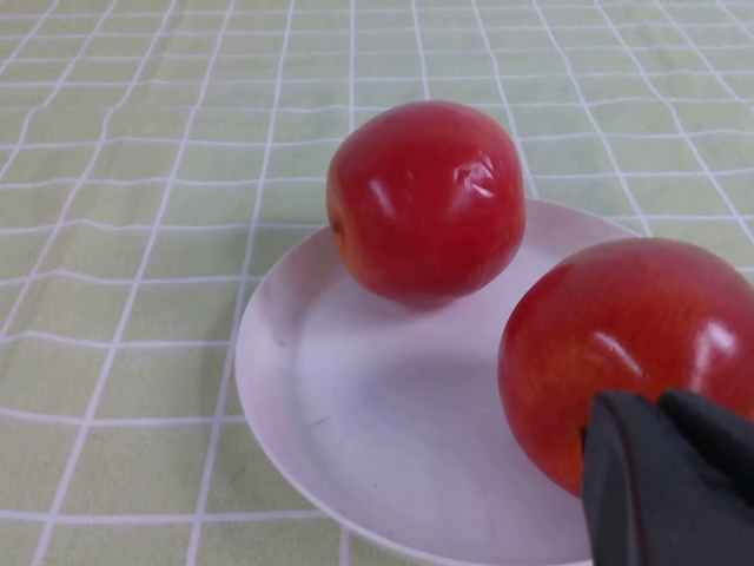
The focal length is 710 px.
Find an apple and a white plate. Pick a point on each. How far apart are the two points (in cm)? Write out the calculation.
Apple: at (428, 217), depth ≈ 24.7 cm
White plate: at (370, 400), depth ≈ 26.9 cm
Offset in the image plane ≈ 6.9 cm
Depth offset = 26.9 - 24.7 = 2.2 cm
Straight-line distance = sqrt(offset in the image plane^2 + depth offset^2) = sqrt(6.9^2 + 2.2^2) = 7.2 cm
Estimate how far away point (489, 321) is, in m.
0.300
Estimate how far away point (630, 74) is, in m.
0.469
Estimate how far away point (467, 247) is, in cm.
25.5
